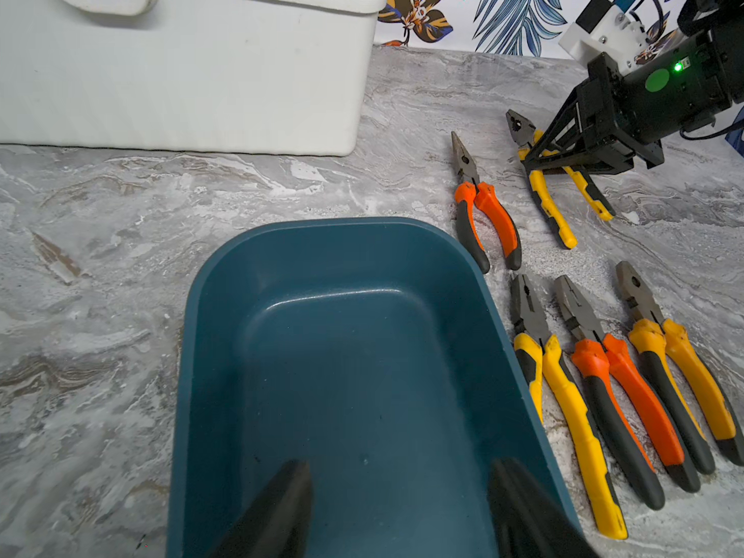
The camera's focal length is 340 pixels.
From what the wrist cam shows, up or down to be dead-on the storage box at pixel (196, 75)? Up.
From what the wrist cam shows, up or down to be dead-on the pliers at pixel (474, 194)? Up.
How much farther forward along the gripper's axis is the storage box at pixel (196, 75) than the fingertips? About 21.1 centimetres.
